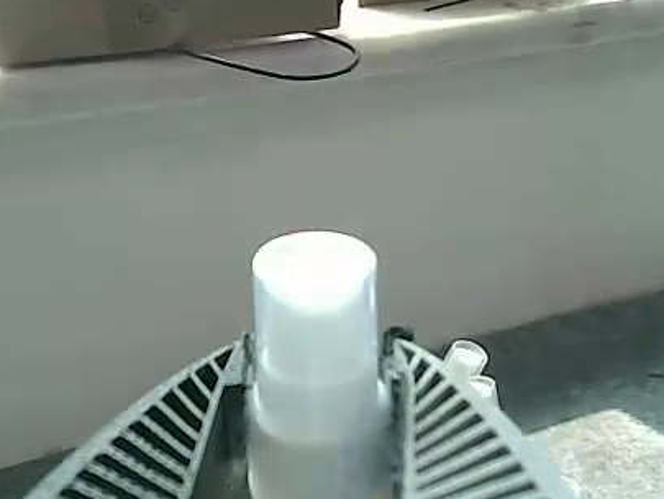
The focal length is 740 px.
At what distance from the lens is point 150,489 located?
3.76 inches

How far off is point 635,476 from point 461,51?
283 millimetres

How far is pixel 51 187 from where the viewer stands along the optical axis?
0.42 metres

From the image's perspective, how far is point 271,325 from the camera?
0.11m

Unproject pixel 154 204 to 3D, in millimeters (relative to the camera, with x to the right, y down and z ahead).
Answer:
(-109, -28, 448)

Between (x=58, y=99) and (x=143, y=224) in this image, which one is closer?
(x=58, y=99)

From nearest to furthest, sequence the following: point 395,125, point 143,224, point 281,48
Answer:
point 281,48 → point 143,224 → point 395,125

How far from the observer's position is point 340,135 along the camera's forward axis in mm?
478

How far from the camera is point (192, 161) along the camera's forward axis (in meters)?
0.45

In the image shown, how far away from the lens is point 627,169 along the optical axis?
1.937ft

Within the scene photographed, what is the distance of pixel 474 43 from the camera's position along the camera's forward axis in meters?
0.46

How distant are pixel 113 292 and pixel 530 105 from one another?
310 mm

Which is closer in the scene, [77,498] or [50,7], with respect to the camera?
[77,498]

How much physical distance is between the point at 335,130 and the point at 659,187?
29.6 centimetres

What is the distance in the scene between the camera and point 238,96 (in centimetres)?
43.8

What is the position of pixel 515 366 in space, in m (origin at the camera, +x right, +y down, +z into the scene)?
(0.139, 0.089, 0.575)

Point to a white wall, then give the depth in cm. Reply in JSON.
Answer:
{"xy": [89, 270], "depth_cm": 44.9}

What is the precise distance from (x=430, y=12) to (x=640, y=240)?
0.29 metres
